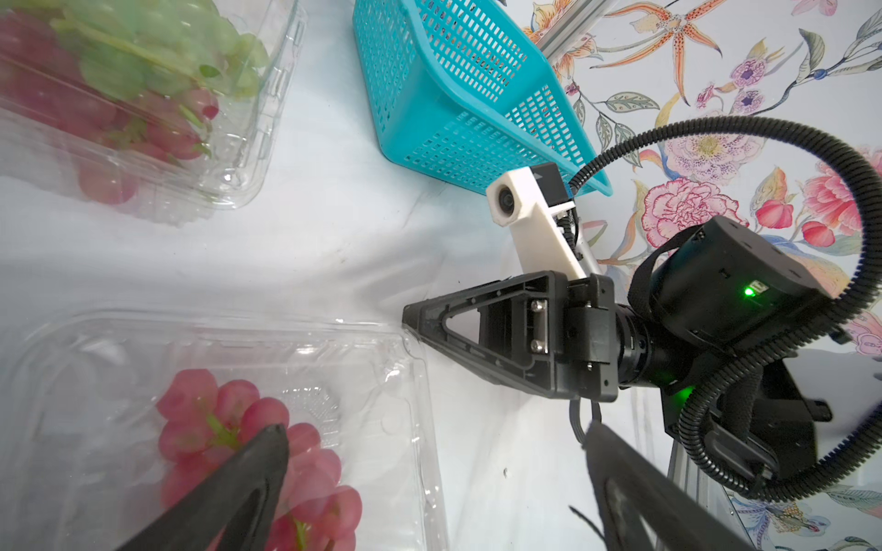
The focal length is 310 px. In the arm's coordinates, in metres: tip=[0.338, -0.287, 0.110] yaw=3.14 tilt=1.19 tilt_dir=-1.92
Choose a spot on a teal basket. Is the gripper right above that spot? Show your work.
Teal basket: at (473, 111)
Where the gripper would land: (311, 463)
Offset right in the image ~ 0.032 m
Offset up in the image ~ 0.199 m
Image right, in the arm's axes = (cos(yaw), sin(yaw)) = (cos(3.14), sin(3.14)) = (-1.000, 0.002)
Image up, in the arm's axes = (-sin(yaw), cos(yaw)) = (-0.002, -1.000)
Move = offset right * image right + offset up * image up = 0.032 * (-1.000, 0.002) + 0.199 * (-0.002, -1.000) = (-0.032, -0.199) m
Goal = tip + move = (0.338, -0.287) + (-0.032, -0.199) = (0.306, -0.486) m
Length of the move = sqrt((-0.032)**2 + (-0.199)**2) = 0.202 m
Lined up (within 0.02 m)? 0.202 >= 0.02, so no
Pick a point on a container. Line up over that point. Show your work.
Container: at (87, 373)
Where the gripper would land: (311, 463)
Offset right in the image ~ -0.096 m
Offset up in the image ~ 0.025 m
Image right, in the arm's axes = (cos(yaw), sin(yaw)) = (cos(3.14), sin(3.14)) = (-1.000, 0.002)
Image up, in the arm's axes = (-sin(yaw), cos(yaw)) = (-0.002, -1.000)
Move = offset right * image right + offset up * image up = -0.096 * (-1.000, 0.002) + 0.025 * (-0.002, -1.000) = (0.096, -0.025) m
Goal = tip + move = (0.338, -0.287) + (0.096, -0.025) = (0.434, -0.312) m
Length of the move = sqrt(0.096**2 + (-0.025)**2) = 0.099 m
Lined up already (within 0.02 m)? 0.099 >= 0.02, so no
